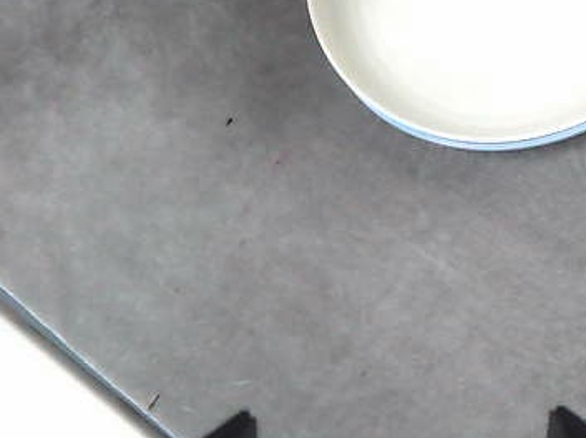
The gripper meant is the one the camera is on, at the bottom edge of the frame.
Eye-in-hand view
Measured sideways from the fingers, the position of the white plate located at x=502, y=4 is 5.3 centimeters to the right.
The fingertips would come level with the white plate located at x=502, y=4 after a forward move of 30.1 centimeters.
